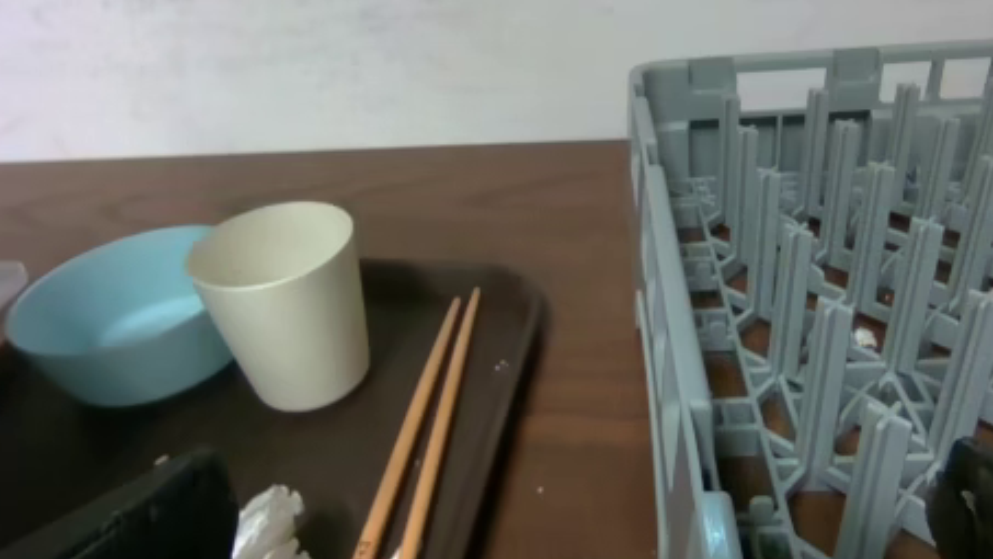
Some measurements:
In the gripper's forward direction, the gap from the tips to the cream cup at pixel (286,305) measures 19.3 centimeters.
Relative to the end effector, the cream cup at pixel (286,305) falls on the left.
